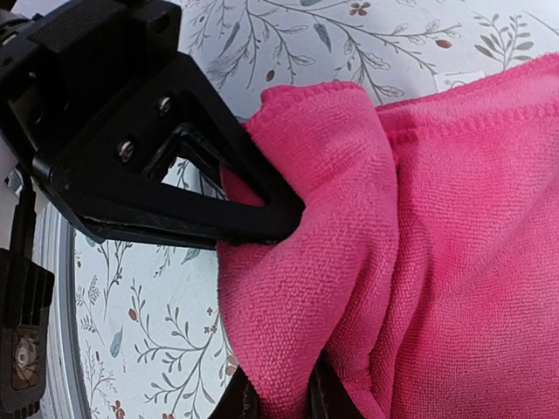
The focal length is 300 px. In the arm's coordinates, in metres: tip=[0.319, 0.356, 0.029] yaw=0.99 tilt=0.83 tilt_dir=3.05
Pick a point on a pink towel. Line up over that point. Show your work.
Pink towel: at (416, 270)
Where the gripper would land: (313, 346)
Offset right in the picture ~ 0.044 m
Offset up in the picture ~ 0.029 m
Picture right, in the arm's axes = (cos(yaw), sin(yaw)) = (cos(0.99), sin(0.99)) = (0.549, 0.836)
Picture up, in the arm's axes = (-sin(yaw), cos(yaw)) = (-0.836, 0.549)
Move = offset right * picture right + offset up * picture up = 0.044 * (0.549, 0.836) + 0.029 * (-0.836, 0.549) = (0.000, 0.053) m
New position = tip + move = (0.319, 0.356) + (0.000, 0.053) = (0.319, 0.409) m
Distance to move = sqrt(0.000**2 + 0.053**2) = 0.053 m
Lined up before the move (within 0.02 m)? 0.053 >= 0.02, so no
